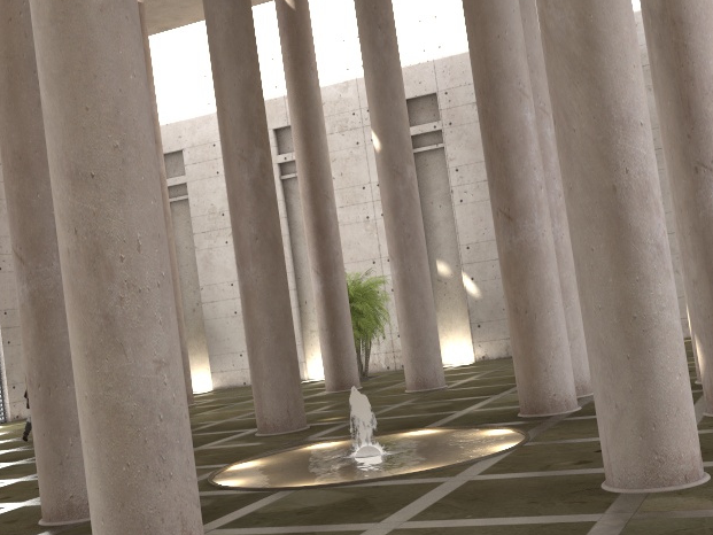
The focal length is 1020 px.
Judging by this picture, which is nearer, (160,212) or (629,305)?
(160,212)

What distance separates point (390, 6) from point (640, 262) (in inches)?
549

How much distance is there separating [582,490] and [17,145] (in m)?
6.63

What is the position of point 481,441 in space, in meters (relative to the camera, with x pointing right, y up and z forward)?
(1.51, -2.10, 12.33)

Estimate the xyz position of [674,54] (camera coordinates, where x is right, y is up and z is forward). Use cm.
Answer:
(371, 248, 1181)

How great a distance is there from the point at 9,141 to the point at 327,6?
1937 cm

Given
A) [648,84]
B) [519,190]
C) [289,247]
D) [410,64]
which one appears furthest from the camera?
[289,247]

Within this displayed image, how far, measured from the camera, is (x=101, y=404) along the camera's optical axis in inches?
286

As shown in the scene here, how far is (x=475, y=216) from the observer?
2712cm

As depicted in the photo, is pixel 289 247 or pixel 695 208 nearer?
pixel 695 208

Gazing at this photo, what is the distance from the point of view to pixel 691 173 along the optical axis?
11.8 metres

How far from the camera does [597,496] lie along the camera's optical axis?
8.29 metres

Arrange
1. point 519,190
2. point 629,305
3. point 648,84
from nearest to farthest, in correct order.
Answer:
point 629,305 → point 519,190 → point 648,84

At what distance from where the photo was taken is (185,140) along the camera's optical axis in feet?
102

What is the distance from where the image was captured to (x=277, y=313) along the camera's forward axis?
1628cm

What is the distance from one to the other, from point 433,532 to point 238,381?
22887 mm

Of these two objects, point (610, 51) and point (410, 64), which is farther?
point (410, 64)

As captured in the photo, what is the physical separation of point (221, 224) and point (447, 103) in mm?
7836

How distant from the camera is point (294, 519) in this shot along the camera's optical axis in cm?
906

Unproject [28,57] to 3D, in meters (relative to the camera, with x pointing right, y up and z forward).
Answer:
(-3.45, 2.20, 10.70)

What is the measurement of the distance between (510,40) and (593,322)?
6.75 meters

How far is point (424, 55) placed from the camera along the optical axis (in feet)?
90.8

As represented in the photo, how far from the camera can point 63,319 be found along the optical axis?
417 inches
